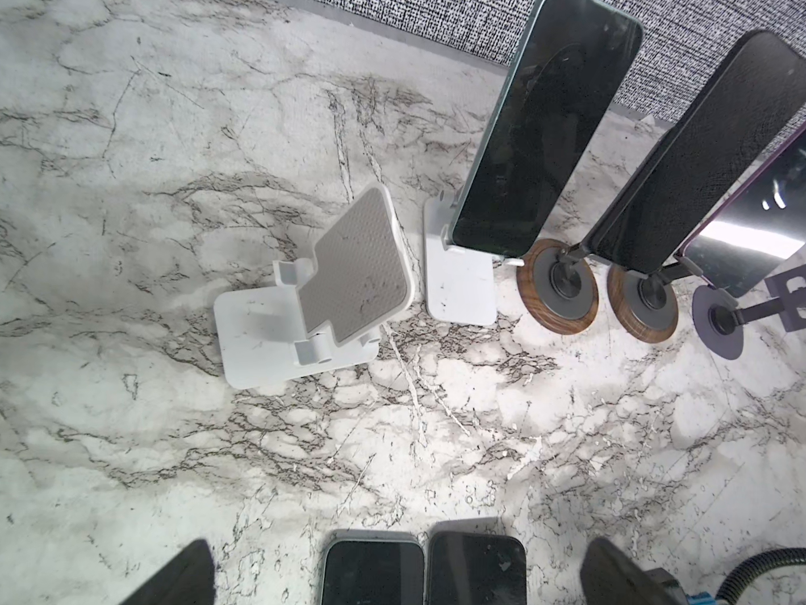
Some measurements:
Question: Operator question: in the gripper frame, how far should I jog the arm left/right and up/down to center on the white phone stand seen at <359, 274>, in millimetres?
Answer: Left 17 mm / up 27 mm

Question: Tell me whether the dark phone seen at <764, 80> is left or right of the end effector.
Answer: Right

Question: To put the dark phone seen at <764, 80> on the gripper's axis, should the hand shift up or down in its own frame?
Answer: Up

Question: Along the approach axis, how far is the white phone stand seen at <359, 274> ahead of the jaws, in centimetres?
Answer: Around 13.8 cm

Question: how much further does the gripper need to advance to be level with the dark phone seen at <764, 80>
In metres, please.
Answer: Around 0.217 m

